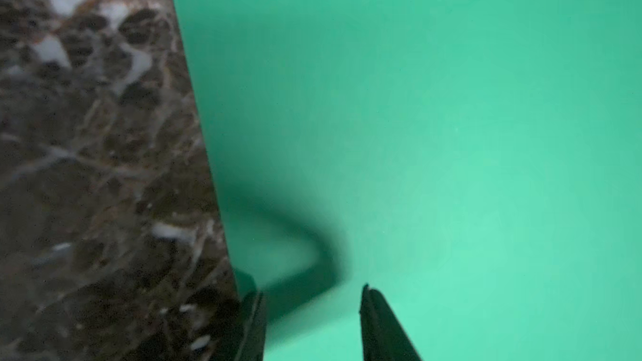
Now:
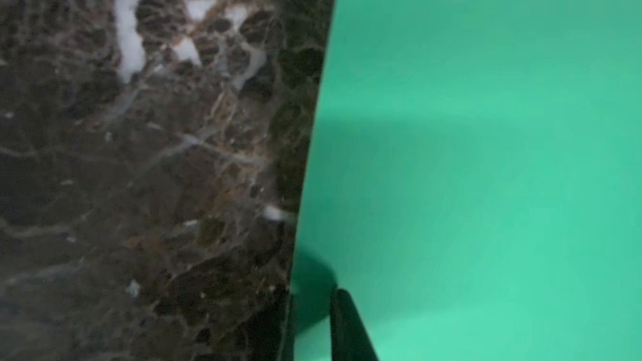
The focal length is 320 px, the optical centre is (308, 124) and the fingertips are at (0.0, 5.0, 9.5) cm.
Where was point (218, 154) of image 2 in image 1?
[94, 168]
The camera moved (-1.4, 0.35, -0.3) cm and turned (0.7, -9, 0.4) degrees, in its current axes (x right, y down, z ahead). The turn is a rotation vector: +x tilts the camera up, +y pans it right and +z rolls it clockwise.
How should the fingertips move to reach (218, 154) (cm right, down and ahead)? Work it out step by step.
Match in image 1: (94, 168)
Lens distortion: small
Corrected for the turn = (94, 168) rotated by (-0.7, 9, -0.4) degrees = (160, 169)
Disparity in x = 160 - 218 = -58 px
Pixels from centre = 160 - 308 = -148 px
Depth = (focal length * move right - pixels from centre * move ahead) / disparity = (320 * (-1.4) - (-148) * (-0.3)) / (-58) = (-448 - 44.4) / (-58) = -492.4 / (-58) = 8.5 cm
Right of the camera = (x - centre x) * depth / focal length = (218 - 308) * 8.5 / 320 = -2.4 cm
Down from the camera = (y - centre y) * depth / focal length = (154 - 124) * 8.5 / 320 = 0.8 cm
From the fingertips = (right, down, depth) - fingertips = (-2.4, 0.8, 8.5) - (0.0, 5.0, 9.5) = (-2.4, -4.2, -1.0) cm
Between the fingers? no
